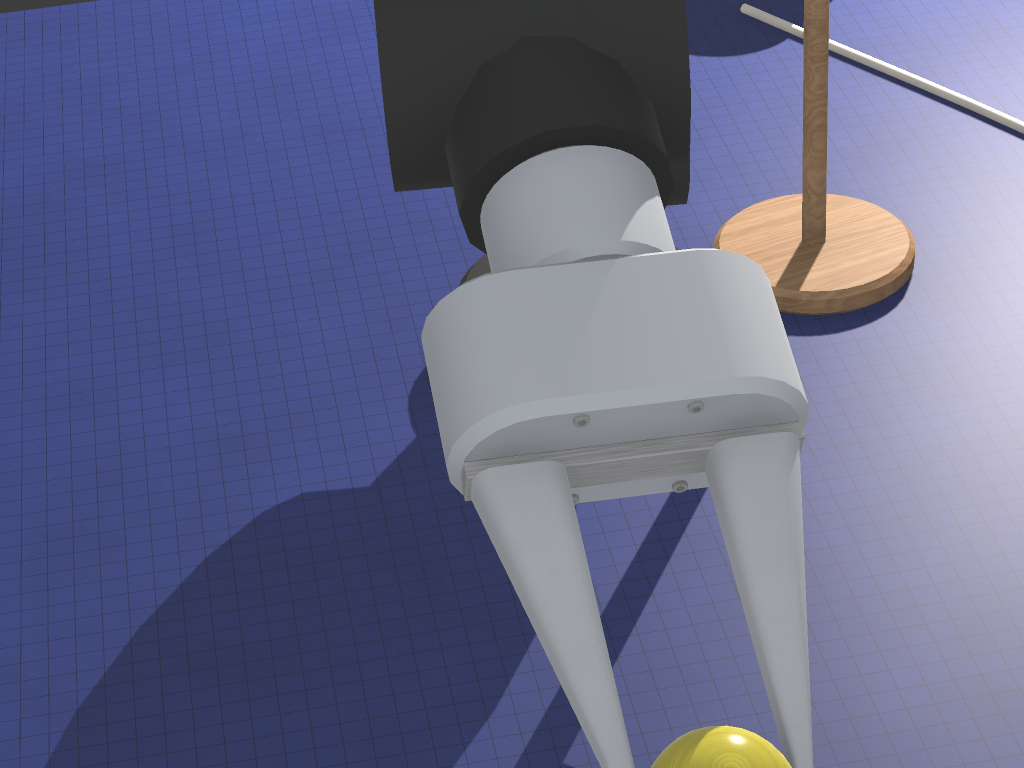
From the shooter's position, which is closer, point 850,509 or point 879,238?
point 850,509

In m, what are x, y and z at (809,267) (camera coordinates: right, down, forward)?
(0.149, -0.058, 1.132)

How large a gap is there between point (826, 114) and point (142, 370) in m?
0.36

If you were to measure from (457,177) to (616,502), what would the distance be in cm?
31.3

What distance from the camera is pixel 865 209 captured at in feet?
3.86

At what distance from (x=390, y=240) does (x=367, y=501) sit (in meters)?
0.23

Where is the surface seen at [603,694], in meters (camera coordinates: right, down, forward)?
(0.025, 0.085, 0.616)

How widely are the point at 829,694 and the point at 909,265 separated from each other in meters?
0.31

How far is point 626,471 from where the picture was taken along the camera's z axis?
0.67 m

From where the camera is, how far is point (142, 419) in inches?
42.75

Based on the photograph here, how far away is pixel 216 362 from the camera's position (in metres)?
1.12

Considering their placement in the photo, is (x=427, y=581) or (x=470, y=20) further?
(x=427, y=581)

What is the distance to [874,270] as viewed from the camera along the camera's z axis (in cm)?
112.6

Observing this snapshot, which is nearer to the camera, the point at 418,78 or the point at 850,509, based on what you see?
the point at 418,78

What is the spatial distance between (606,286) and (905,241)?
1.661ft

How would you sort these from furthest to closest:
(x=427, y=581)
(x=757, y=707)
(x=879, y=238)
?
(x=879, y=238)
(x=427, y=581)
(x=757, y=707)

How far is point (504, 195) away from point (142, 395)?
44.0 centimetres

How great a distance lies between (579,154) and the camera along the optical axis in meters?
0.70

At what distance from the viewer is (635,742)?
88.2 cm

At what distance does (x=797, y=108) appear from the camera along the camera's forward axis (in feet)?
4.27

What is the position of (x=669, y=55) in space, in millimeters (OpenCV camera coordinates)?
(51, -106, 726)

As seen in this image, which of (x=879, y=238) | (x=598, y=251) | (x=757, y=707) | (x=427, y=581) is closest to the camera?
(x=598, y=251)

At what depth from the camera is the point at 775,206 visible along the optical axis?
118.4 cm
